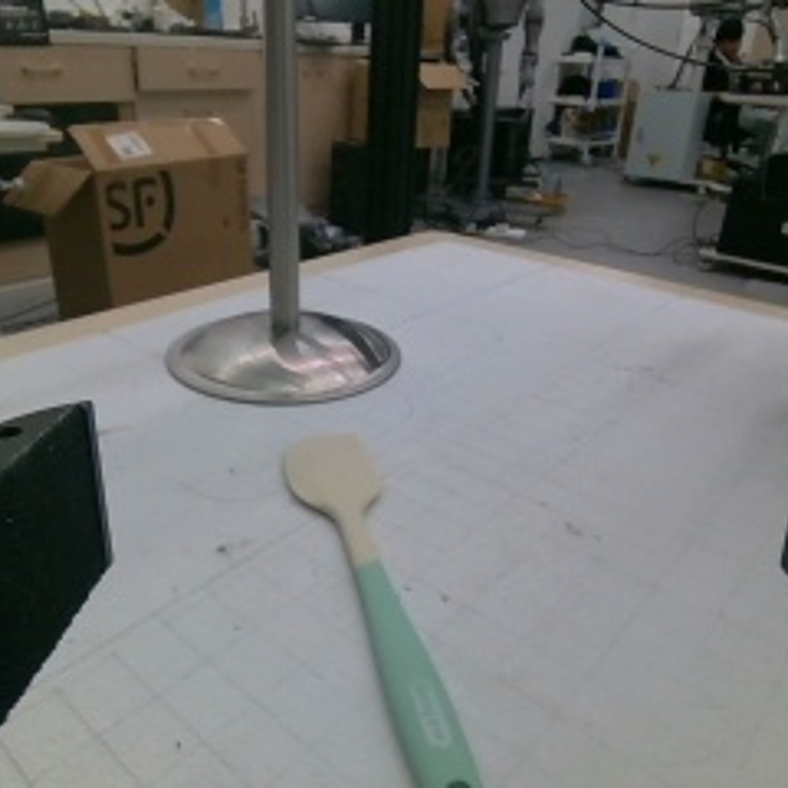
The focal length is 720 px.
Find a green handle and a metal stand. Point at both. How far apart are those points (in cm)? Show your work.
Green handle: at (415, 694), depth ~ 22.2 cm
Metal stand: at (280, 356), depth ~ 44.9 cm
Difference across the image ~ 13.8 cm
Depth difference = 44.9 - 22.2 = 22.7 cm
Straight-line distance = sqrt(difference across the image**2 + depth difference**2) = sqrt(13.8**2 + 22.7**2) = 26.6 cm
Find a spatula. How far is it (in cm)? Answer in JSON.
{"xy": [329, 467], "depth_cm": 34.0}
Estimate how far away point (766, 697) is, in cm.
22.7
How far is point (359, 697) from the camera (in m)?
0.221
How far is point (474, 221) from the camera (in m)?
3.553
